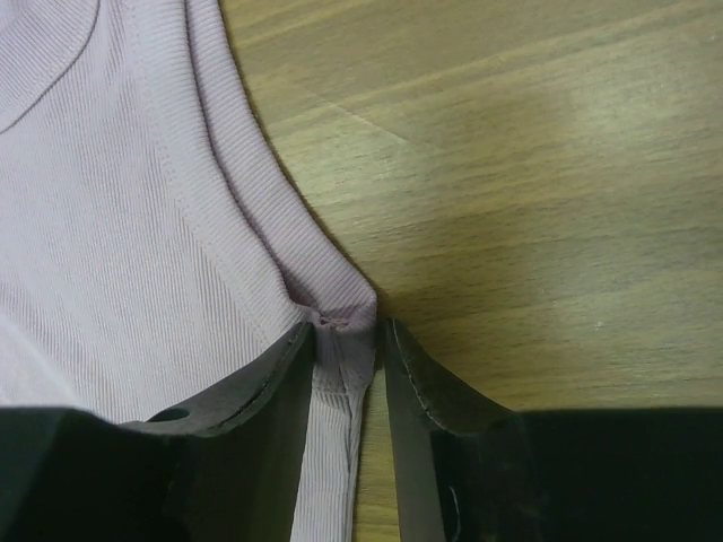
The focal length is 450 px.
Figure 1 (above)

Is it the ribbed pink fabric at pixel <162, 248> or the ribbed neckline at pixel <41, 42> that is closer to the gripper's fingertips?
ribbed pink fabric
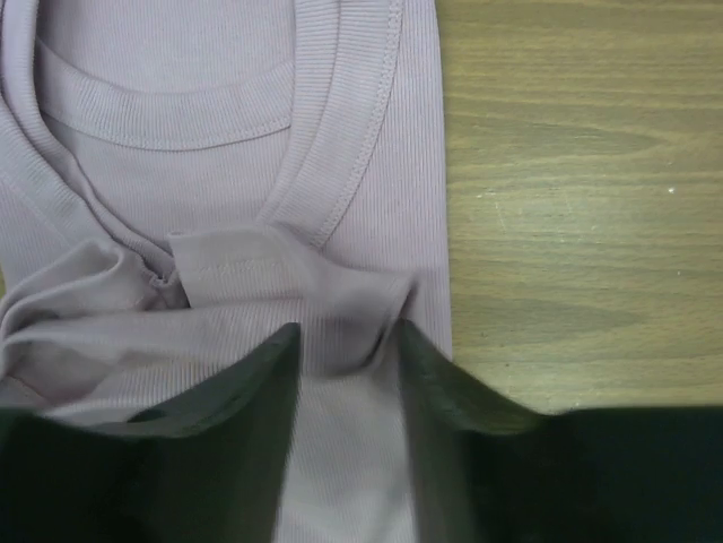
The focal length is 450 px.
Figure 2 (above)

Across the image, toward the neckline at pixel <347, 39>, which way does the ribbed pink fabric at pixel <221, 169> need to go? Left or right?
right
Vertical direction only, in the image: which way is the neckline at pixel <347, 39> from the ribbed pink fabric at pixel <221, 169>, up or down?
up
